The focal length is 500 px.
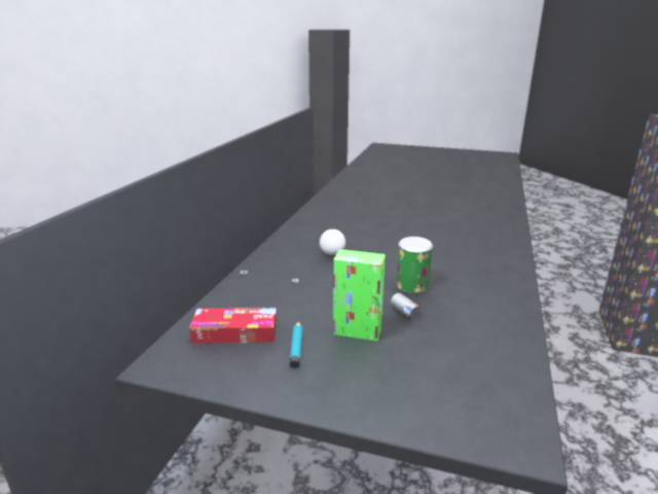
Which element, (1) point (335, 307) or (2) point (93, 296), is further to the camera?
(2) point (93, 296)

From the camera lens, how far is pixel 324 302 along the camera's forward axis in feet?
3.538

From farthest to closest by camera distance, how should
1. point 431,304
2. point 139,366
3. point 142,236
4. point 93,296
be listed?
point 142,236, point 93,296, point 431,304, point 139,366

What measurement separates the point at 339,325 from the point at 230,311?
217 mm

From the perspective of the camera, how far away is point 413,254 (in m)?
1.071

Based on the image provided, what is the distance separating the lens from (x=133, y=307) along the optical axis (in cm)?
137.5

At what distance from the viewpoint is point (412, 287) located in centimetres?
110.3

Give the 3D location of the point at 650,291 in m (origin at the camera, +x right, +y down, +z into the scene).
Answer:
(1.352, 0.188, 2.088)

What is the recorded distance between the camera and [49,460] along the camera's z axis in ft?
3.786

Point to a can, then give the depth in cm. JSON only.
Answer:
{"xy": [413, 265], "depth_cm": 108.0}

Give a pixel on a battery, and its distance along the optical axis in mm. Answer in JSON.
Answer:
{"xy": [406, 307], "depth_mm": 1007}

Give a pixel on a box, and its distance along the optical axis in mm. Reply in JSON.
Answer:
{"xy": [358, 294], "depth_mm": 916}

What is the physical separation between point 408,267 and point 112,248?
0.750 meters

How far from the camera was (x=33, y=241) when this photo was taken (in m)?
1.035

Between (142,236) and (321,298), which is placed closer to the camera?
(321,298)

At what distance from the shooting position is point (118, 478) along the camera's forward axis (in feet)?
4.625

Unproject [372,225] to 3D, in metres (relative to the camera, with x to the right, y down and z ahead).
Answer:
(0.131, -0.063, 1.489)

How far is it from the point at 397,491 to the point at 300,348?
0.916 m

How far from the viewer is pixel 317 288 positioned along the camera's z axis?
1133 mm

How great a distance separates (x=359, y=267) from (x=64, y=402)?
0.809m
